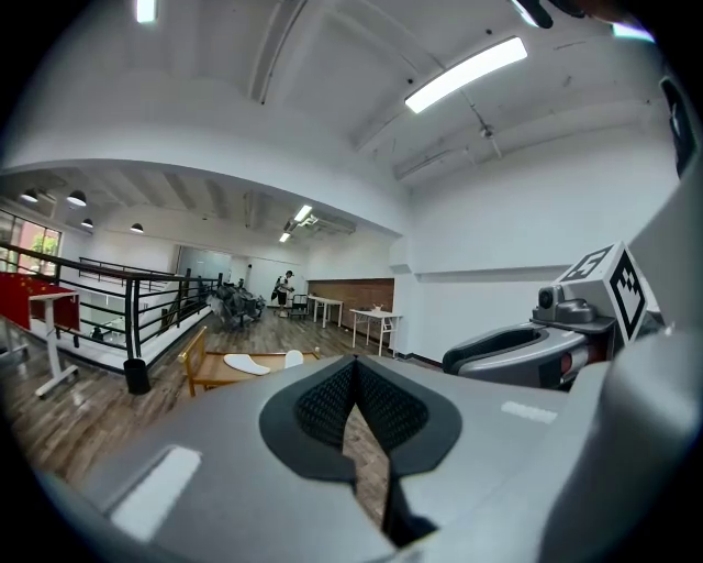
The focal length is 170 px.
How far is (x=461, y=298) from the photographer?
2152mm

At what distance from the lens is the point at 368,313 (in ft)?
8.909

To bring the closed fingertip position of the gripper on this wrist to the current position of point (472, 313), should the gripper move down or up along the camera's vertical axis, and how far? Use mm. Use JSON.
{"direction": "down", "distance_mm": 471}

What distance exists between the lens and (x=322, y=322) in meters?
5.106

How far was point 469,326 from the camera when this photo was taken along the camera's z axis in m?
2.001

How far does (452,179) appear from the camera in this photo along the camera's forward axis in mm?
2250

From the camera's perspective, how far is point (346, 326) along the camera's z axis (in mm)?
4546

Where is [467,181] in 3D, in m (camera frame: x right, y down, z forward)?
(1.727, -1.443, 2.040)

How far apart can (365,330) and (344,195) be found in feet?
9.837

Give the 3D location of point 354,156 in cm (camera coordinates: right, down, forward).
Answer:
(0.0, -185.2, 223.9)

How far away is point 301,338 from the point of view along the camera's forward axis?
10.834 ft

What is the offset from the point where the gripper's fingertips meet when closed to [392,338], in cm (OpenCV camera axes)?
(69.2, 107.3, 276.0)

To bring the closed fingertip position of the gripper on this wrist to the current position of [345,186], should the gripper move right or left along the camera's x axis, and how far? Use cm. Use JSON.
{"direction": "left", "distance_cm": 13.0}

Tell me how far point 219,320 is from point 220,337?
1318 millimetres

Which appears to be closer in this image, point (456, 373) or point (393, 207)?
point (456, 373)

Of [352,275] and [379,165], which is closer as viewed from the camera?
[379,165]

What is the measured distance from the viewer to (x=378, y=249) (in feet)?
12.174

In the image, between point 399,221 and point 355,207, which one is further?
point 399,221

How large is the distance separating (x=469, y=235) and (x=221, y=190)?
6000 mm

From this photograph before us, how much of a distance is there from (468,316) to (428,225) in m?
1.546

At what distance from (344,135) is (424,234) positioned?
2.065 metres

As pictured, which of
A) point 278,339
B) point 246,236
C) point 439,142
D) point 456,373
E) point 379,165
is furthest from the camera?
point 246,236

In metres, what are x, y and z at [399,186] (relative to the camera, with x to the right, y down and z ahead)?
(0.829, -1.658, 2.781)

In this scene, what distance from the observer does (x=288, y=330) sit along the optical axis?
3730 millimetres

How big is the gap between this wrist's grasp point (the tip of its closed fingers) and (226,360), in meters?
0.931

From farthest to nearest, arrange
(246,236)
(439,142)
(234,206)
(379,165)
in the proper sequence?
(246,236) > (234,206) > (379,165) > (439,142)

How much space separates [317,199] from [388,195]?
4.281 ft
